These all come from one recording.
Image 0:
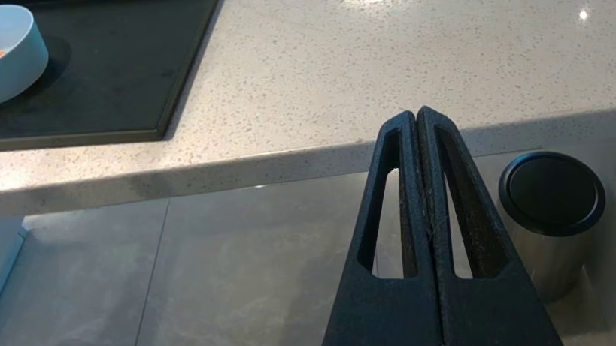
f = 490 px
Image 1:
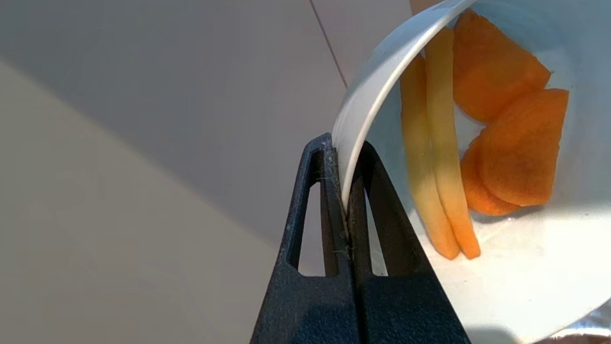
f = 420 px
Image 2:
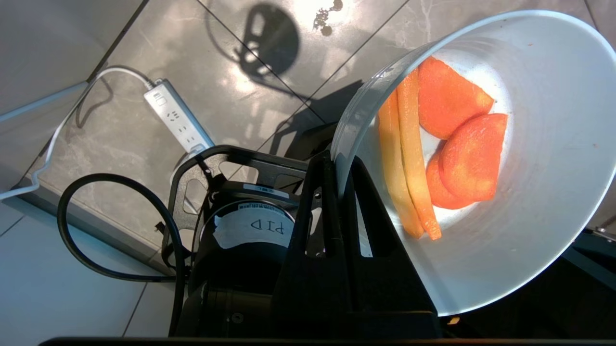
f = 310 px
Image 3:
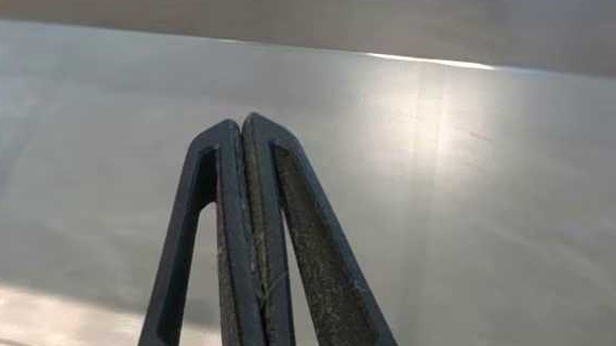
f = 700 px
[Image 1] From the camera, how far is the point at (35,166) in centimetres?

15.5

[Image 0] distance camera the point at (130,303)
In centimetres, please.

129.6

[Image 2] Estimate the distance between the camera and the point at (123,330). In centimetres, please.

74.2

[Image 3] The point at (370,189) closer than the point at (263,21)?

Yes

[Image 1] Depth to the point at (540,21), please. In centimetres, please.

13.3

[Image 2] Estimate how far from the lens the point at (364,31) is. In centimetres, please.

68.4

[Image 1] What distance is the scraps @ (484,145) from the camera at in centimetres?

15.4

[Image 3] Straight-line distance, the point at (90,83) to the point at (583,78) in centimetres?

74.6

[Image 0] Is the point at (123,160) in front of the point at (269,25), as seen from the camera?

Yes

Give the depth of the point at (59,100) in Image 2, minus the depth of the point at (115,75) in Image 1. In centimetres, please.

35.5

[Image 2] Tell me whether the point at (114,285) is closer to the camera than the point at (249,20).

No

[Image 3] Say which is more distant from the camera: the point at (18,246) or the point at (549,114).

point at (549,114)

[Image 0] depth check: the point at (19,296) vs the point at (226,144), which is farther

point at (19,296)

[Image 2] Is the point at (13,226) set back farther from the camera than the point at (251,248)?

Yes

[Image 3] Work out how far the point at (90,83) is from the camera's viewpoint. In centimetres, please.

107.2

